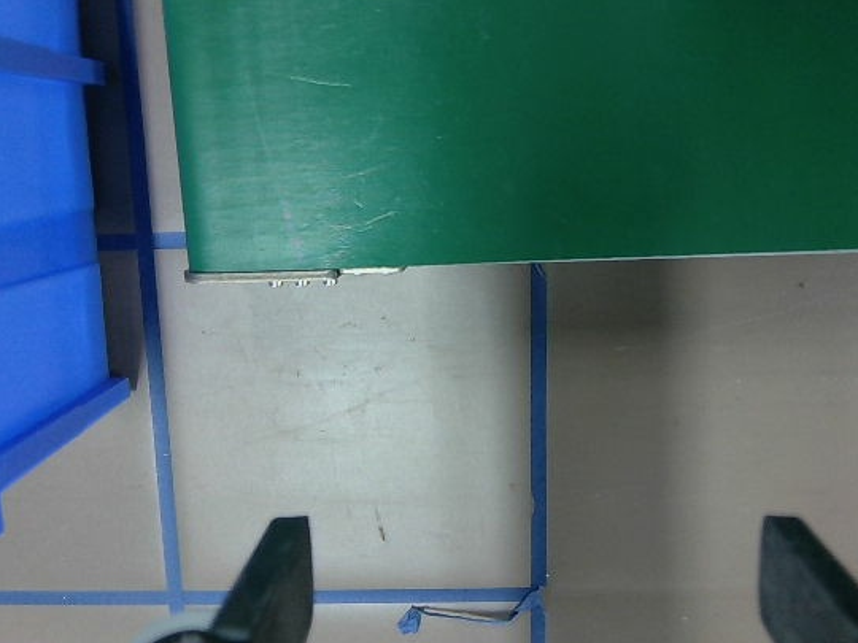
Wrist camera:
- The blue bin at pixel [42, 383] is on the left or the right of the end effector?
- left
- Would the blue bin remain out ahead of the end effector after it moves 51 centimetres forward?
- no
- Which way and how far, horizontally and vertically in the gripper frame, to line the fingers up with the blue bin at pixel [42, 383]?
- left 24.6 centimetres, then down 2.9 centimetres
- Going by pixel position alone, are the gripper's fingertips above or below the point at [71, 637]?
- above
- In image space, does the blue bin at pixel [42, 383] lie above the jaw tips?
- yes
